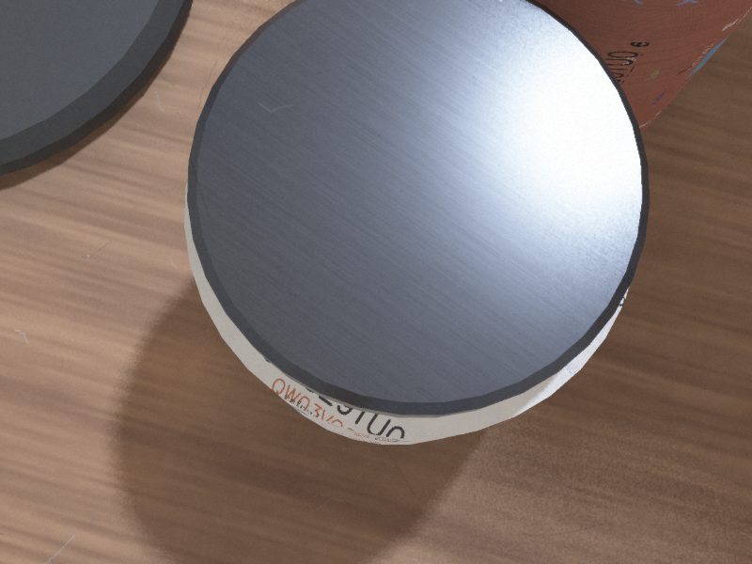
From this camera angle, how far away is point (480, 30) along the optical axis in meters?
0.175

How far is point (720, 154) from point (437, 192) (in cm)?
15.7

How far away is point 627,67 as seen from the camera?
0.216m

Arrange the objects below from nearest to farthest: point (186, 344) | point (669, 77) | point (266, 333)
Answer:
point (266, 333)
point (669, 77)
point (186, 344)

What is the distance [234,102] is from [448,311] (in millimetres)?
53

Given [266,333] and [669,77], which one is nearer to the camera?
[266,333]

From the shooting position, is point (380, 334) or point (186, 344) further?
point (186, 344)

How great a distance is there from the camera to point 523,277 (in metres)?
0.167

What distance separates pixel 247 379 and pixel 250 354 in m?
0.098

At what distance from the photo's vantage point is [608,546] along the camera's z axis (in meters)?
0.272

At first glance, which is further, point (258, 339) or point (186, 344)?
point (186, 344)

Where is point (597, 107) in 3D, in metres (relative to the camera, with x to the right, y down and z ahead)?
(0.039, -0.031, 0.173)

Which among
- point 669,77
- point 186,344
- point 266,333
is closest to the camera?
point 266,333

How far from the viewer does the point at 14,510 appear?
0.887 feet

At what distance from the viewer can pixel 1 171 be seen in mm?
279

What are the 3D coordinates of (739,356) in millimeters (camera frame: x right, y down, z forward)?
(106, 22, 282)

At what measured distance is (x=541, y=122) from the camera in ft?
0.565

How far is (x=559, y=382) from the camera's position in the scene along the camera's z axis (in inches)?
7.22

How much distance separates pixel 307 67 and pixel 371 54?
1.2cm

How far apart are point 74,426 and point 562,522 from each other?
140 mm

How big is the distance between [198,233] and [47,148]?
0.427ft

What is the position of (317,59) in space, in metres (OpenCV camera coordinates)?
(-0.010, -0.040, 0.174)

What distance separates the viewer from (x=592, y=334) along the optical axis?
167mm
